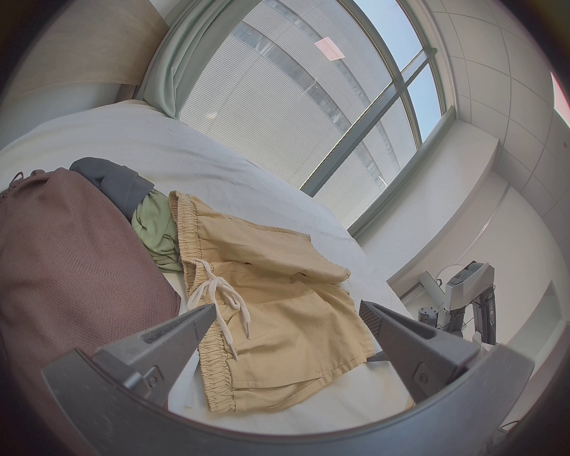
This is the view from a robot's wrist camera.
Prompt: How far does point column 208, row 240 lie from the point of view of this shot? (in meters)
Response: Point column 208, row 240 sits about 0.205 m away.

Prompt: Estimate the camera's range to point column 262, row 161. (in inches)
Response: Roughly 49.1 in.

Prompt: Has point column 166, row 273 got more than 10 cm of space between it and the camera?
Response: yes

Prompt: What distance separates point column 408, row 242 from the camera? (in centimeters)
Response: I'd estimate 161.7 cm.

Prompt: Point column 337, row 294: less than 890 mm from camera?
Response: yes

